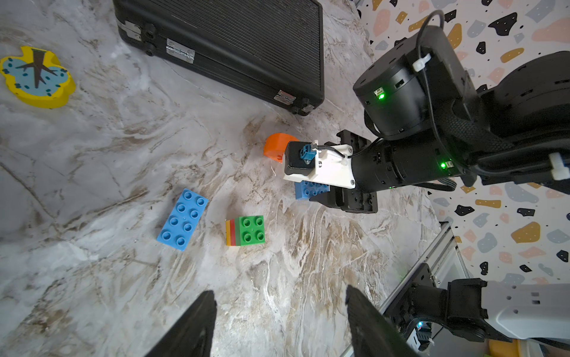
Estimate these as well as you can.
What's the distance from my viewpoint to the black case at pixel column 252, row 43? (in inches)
The z-distance from the camera to the black case at pixel column 252, row 43 is 11.4 inches.

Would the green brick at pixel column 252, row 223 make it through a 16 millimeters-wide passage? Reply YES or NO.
NO

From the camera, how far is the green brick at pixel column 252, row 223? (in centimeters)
The green brick at pixel column 252, row 223 appears at a camera distance of 23.9 centimeters.

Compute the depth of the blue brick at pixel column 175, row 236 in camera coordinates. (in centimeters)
From where the picture was taken, the blue brick at pixel column 175, row 236 is about 23.0 centimeters away.

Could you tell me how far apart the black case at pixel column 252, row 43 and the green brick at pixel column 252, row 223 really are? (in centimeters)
The segment joining the black case at pixel column 252, row 43 and the green brick at pixel column 252, row 223 has a length of 24.1 centimeters.

